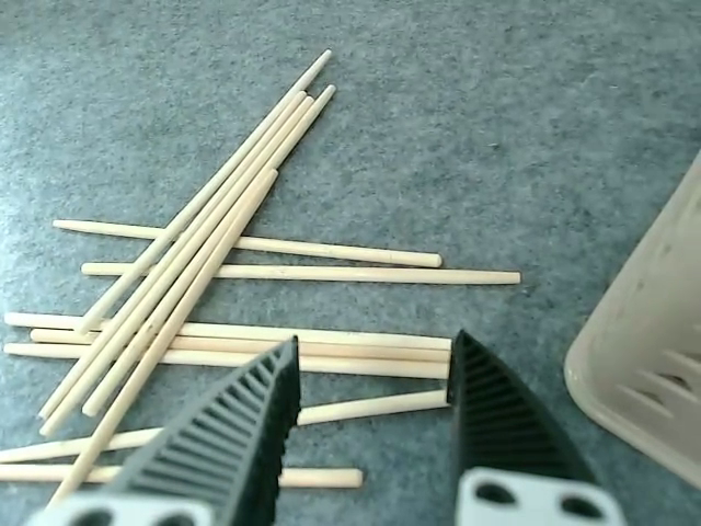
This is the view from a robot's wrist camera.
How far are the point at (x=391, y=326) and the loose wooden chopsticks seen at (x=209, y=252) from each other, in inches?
My estimate is 3.3 in.
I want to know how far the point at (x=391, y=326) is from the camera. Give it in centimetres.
I'd say 18.9 cm.
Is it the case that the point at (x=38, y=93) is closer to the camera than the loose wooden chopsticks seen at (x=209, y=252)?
No.
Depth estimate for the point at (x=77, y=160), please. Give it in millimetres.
Roughly 267 mm.
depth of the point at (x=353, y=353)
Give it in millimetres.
181 mm from the camera.
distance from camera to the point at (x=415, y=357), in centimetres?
Close to 17.7 cm.
